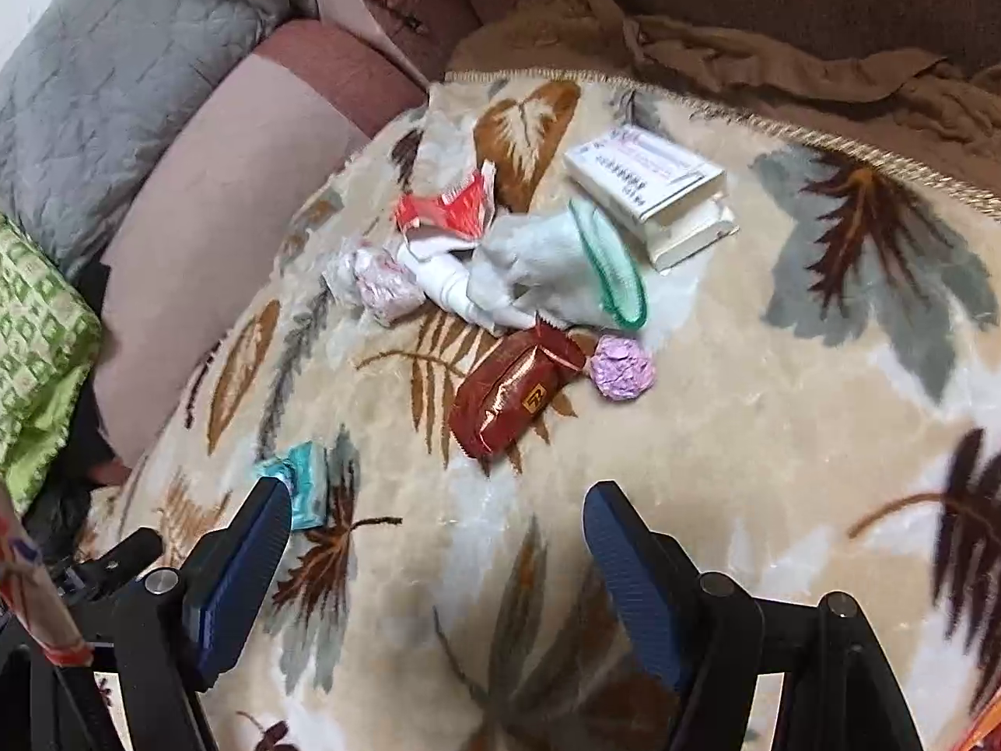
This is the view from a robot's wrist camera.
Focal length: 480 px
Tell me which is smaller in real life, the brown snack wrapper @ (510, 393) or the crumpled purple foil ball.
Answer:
The crumpled purple foil ball
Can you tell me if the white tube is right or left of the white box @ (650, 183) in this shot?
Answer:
Left
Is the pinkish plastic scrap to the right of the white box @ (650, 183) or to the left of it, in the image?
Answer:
Left
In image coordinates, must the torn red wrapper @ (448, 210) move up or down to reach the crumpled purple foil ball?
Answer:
Down
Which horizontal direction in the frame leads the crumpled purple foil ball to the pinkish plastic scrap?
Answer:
Left
